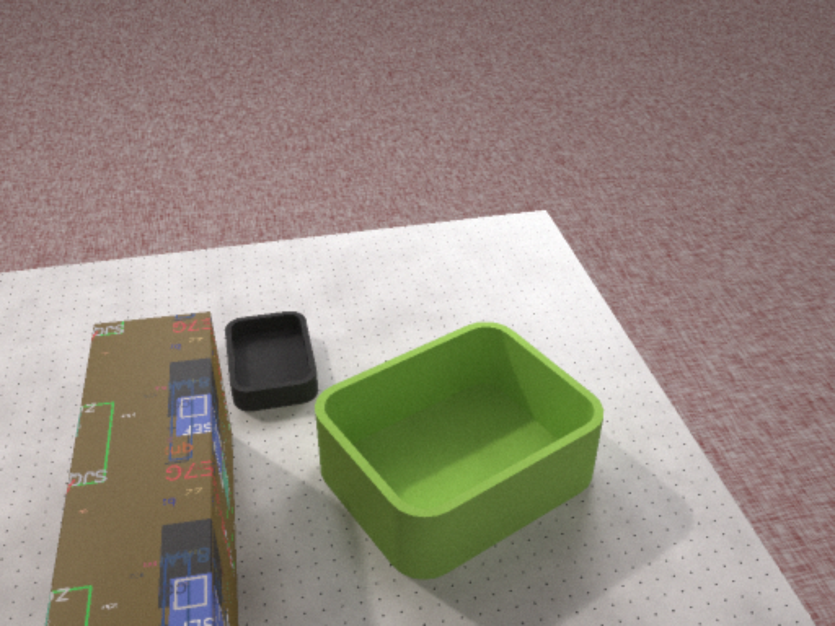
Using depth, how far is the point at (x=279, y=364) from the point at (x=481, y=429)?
About 18.7 cm
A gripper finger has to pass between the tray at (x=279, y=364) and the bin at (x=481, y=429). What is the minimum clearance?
About 5.7 cm
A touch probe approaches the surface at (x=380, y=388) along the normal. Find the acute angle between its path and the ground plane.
About 0°
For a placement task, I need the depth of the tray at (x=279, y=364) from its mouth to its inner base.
About 1.7 cm
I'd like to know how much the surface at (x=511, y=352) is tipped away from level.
About 90°
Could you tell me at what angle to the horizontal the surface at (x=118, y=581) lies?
About 0°
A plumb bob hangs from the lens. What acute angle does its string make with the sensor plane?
About 38°
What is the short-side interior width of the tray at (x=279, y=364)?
About 6.1 cm
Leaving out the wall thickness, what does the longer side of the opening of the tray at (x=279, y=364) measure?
About 9.0 cm
